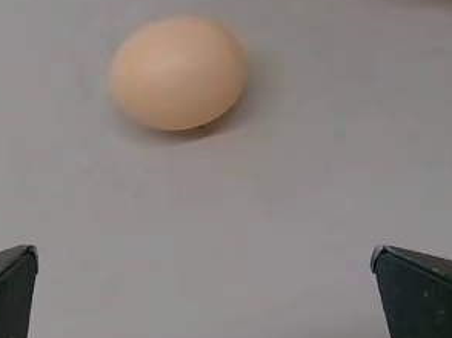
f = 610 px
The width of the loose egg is 0.05 metres.
